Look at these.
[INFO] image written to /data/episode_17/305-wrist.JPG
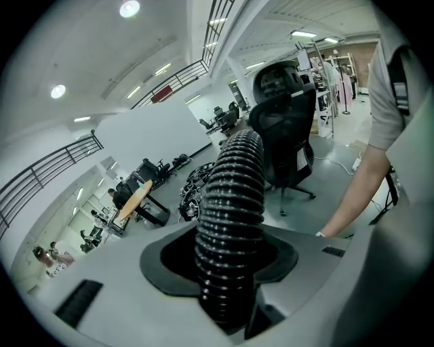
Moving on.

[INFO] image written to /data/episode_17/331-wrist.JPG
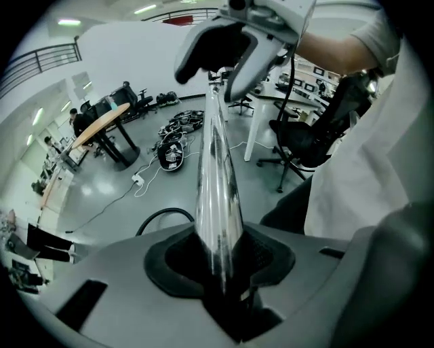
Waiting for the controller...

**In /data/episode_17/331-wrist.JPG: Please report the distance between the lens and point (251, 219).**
0.86 meters

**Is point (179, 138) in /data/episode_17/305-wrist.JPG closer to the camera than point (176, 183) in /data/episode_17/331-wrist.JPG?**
No

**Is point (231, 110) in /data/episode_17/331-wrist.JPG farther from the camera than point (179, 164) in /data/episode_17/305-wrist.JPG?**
No

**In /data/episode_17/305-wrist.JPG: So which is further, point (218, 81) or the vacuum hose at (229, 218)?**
Point (218, 81)

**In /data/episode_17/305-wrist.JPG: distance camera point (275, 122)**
0.47 meters

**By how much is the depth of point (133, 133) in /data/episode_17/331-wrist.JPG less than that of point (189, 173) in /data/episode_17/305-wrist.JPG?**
1.15 meters

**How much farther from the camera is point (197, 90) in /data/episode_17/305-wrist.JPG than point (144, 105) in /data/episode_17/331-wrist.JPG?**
2.02 meters

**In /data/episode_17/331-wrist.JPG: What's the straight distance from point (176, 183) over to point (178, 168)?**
0.22 meters

